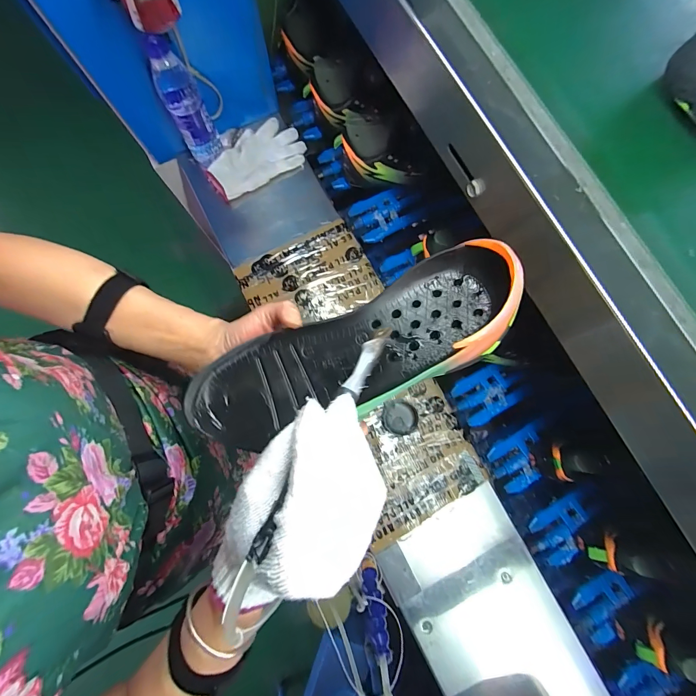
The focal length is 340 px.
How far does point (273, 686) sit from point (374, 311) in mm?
1559

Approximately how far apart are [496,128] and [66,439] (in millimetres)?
392

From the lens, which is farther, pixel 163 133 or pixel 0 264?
pixel 163 133

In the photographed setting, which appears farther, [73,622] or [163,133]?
[163,133]

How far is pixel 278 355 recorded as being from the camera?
306 mm

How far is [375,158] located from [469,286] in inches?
19.46

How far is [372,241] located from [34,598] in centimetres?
68.4

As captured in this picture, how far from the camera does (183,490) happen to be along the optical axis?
34.8cm

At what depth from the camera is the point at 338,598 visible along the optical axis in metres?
0.606

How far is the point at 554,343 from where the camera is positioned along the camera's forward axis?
0.543 metres

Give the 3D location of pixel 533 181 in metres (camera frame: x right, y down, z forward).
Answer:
(0.154, -0.138, 0.284)

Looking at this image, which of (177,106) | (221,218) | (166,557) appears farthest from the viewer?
(221,218)

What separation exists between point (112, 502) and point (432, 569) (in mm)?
1289

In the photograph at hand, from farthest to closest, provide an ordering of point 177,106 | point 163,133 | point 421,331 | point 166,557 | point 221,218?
1. point 221,218
2. point 163,133
3. point 177,106
4. point 166,557
5. point 421,331

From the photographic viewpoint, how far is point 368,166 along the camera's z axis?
66.9 centimetres

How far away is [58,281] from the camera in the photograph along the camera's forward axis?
0.312 metres

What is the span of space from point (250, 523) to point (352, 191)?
840 millimetres

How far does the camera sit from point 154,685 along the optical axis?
10.97 inches

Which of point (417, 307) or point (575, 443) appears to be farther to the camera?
point (575, 443)

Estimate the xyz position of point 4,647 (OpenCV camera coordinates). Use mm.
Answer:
(-157, 137, 156)

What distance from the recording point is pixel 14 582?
165mm

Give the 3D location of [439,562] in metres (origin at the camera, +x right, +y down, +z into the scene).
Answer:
(0.328, 0.772, 1.237)

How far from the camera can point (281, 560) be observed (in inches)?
7.12
